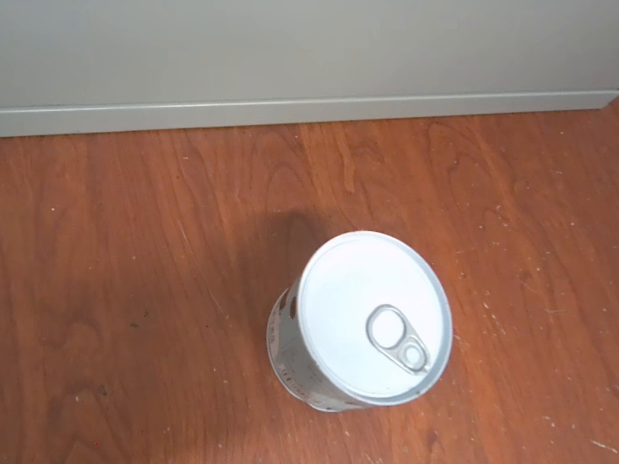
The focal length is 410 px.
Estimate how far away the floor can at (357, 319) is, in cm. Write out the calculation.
Real size ≈ 7.3 cm
Edges: (347, 233), (368, 405)
Apparent size = √((368 - 347)² + (405 - 233)²) = 173 px
Distance = focal length · real size / apparent size = 410 · 7.3 / 173 = 17.3 cm
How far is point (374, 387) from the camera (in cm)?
17.4
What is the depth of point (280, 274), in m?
0.247
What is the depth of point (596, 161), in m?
0.340
